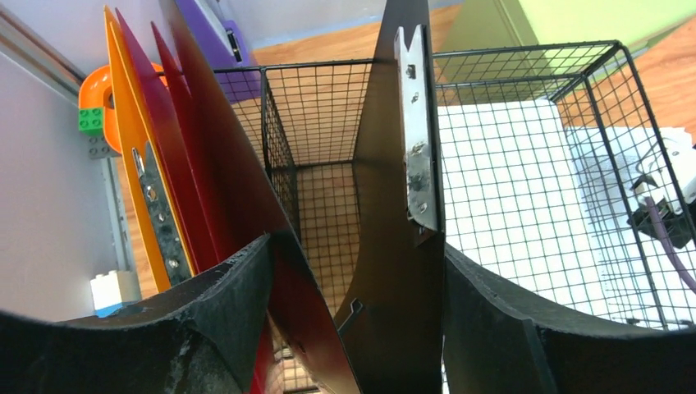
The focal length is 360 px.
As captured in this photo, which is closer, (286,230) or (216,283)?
(216,283)

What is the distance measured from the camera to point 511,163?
0.366 m

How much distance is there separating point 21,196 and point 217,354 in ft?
1.432

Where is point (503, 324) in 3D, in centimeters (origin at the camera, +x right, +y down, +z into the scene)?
(3.1, 2.6, 7.4)

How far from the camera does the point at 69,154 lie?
470 millimetres

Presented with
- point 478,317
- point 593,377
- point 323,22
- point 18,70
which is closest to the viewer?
point 593,377

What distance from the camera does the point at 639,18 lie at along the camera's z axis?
15.37 inches

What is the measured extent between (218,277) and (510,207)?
32.1 cm

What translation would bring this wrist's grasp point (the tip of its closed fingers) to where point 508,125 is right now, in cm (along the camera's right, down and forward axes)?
(16.6, -9.7, 22.8)

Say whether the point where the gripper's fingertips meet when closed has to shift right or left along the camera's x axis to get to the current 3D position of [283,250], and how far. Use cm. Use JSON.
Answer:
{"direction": "left", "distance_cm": 2.6}

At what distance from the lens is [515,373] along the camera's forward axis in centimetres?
6.9

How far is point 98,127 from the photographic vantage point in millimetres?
478

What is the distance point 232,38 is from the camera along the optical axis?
0.472 m

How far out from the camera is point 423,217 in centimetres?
12.0

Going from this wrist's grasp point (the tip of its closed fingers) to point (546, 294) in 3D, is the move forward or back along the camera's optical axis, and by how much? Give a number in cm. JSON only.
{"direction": "forward", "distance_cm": 17.6}

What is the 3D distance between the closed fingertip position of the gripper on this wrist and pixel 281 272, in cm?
3.4

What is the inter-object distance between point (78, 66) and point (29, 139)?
0.144 m

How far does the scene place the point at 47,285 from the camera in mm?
375

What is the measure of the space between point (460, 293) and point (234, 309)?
0.063m

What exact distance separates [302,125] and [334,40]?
0.514 feet

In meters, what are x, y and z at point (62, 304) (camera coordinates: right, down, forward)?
(-0.325, 0.116, 0.390)

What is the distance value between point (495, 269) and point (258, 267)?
272 mm

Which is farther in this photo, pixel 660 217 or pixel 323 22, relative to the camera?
pixel 323 22

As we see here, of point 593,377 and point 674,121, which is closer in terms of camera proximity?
point 593,377

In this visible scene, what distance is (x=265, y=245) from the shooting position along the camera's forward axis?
128mm

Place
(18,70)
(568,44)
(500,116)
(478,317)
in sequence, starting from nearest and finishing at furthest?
(478,317)
(568,44)
(500,116)
(18,70)

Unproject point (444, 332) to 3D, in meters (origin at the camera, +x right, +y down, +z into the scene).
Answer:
(0.030, 0.045, 0.119)
